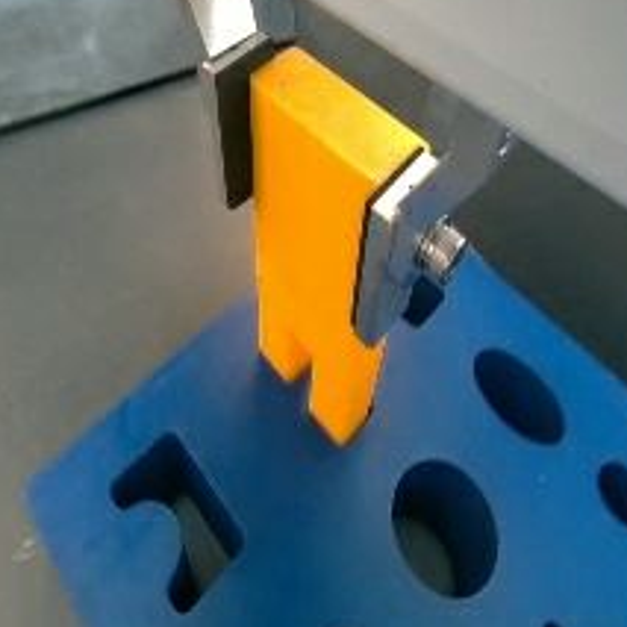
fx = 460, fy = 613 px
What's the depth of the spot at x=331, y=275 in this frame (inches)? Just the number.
5.8
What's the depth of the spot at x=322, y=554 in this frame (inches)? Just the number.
6.8
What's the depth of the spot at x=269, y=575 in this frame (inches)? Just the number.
6.6
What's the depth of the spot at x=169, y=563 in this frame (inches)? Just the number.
6.5
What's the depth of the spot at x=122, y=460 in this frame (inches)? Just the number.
7.2
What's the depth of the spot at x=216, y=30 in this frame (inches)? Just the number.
5.1
